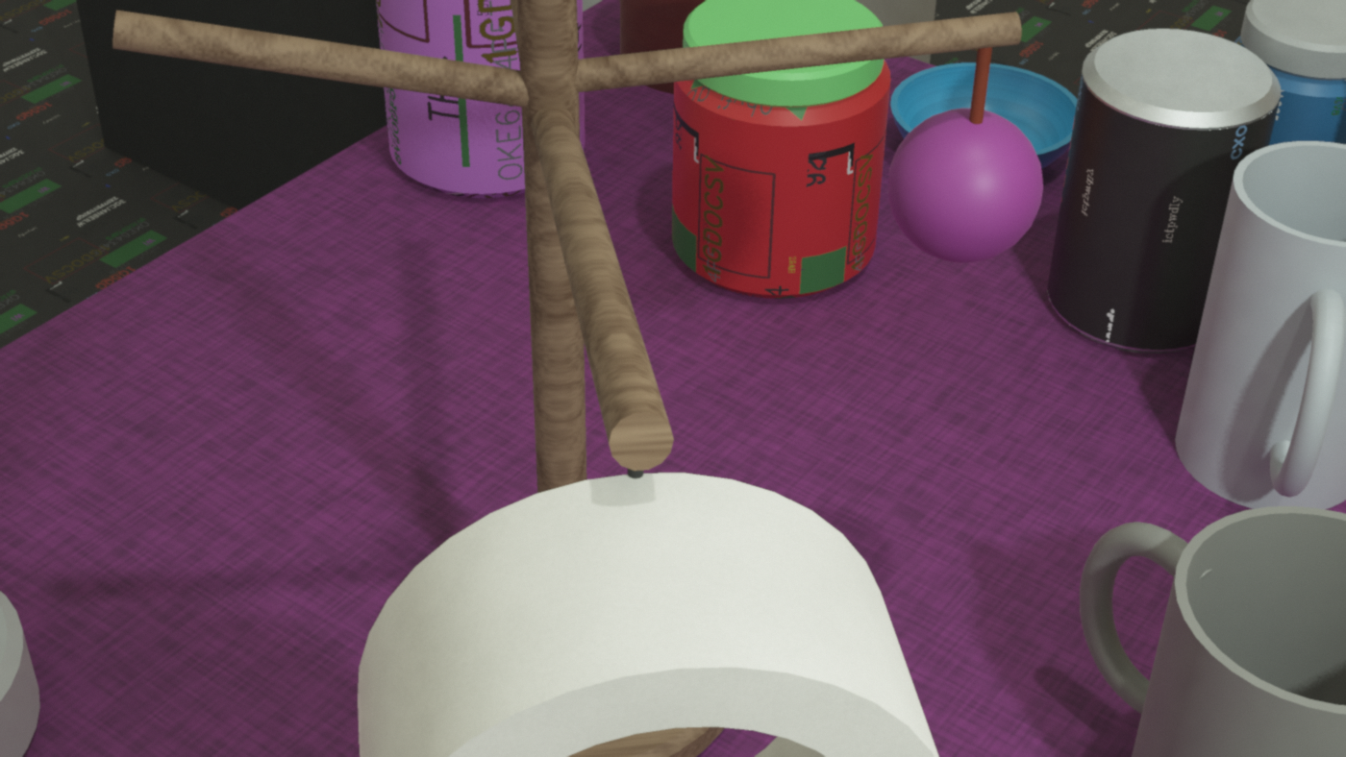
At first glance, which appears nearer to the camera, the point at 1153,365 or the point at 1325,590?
the point at 1325,590

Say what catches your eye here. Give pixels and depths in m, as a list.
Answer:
- can (1154,183): 0.713 m
- ball (964,185): 0.511 m

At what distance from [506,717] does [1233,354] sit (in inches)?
16.87

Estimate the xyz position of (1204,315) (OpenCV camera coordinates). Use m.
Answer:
(0.190, -0.023, 0.683)

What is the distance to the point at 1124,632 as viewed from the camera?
0.640 metres

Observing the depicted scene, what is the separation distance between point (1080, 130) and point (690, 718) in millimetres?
475

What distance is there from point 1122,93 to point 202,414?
1.201 feet

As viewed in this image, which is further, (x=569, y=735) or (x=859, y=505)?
(x=859, y=505)

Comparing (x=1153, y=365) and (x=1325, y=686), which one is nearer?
(x=1325, y=686)

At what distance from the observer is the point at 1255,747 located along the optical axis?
0.497 meters

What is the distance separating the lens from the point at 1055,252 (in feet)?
2.541

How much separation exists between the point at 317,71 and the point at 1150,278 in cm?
37.9

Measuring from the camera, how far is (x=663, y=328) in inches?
30.47

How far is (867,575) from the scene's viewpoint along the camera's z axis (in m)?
0.356

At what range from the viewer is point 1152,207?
72.0 centimetres

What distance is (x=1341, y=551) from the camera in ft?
1.784

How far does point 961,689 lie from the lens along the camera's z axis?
61.8 cm

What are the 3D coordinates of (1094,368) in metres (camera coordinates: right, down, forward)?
(0.167, -0.004, 0.756)
